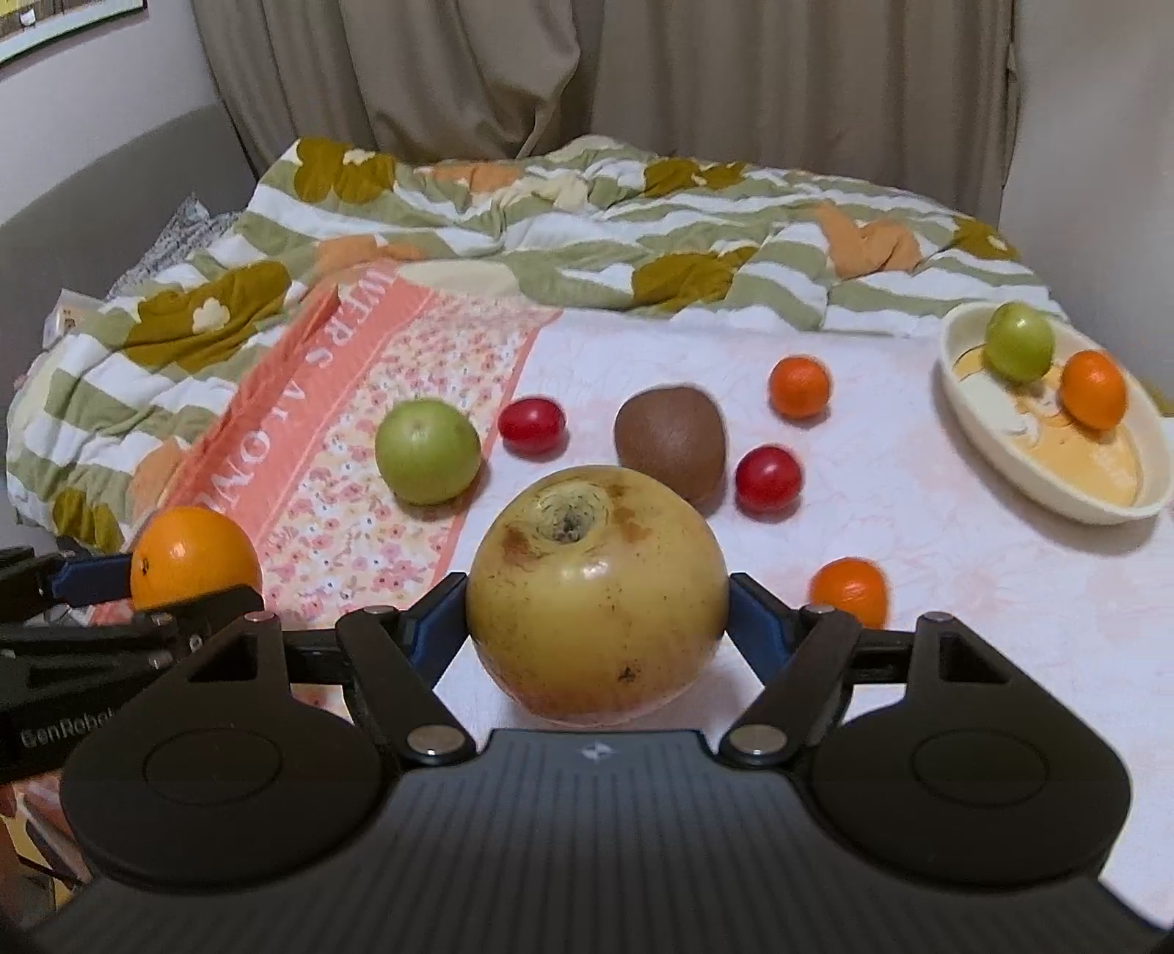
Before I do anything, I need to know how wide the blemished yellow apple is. About 5.8 cm across.
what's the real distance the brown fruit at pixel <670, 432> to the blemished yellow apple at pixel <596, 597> My estimate is 14.7 cm.
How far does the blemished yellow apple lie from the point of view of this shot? 10.5 cm.
